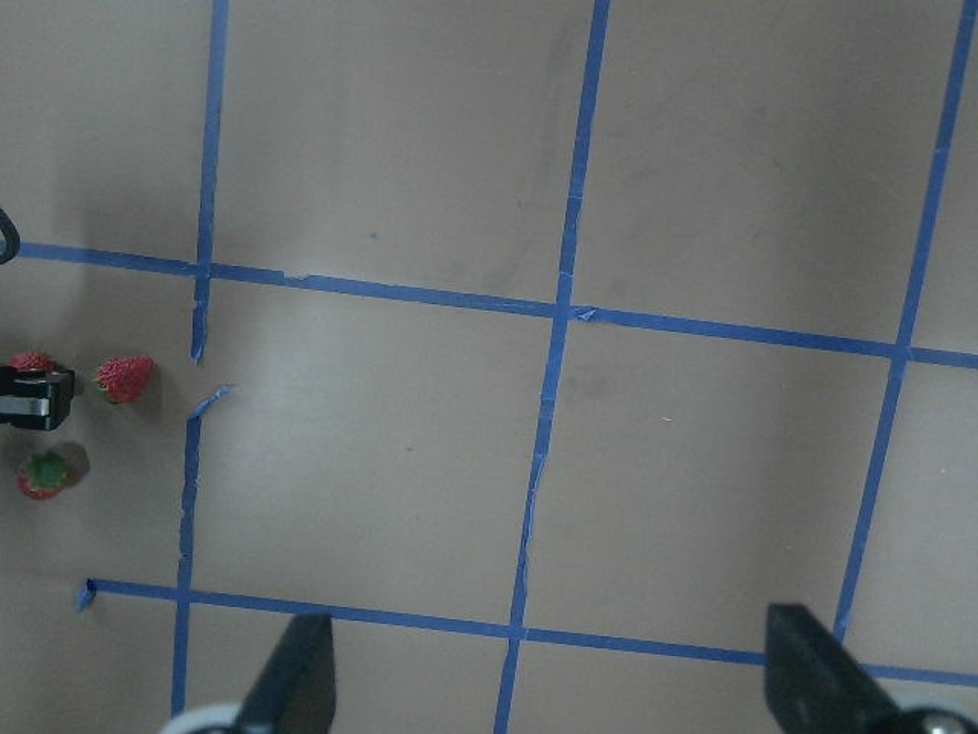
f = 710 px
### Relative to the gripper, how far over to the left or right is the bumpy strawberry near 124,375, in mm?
To line the gripper up with the bumpy strawberry near 124,375, it needs to move 257 millimetres to the left.

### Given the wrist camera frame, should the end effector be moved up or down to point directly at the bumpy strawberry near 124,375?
As shown by the wrist cam, the gripper reaches the bumpy strawberry near 124,375 in aim by moving up.

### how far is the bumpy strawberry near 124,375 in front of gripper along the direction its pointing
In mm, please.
Projected onto the approach axis, the distance from the fingertips to the bumpy strawberry near 124,375 comes to 307 millimetres.

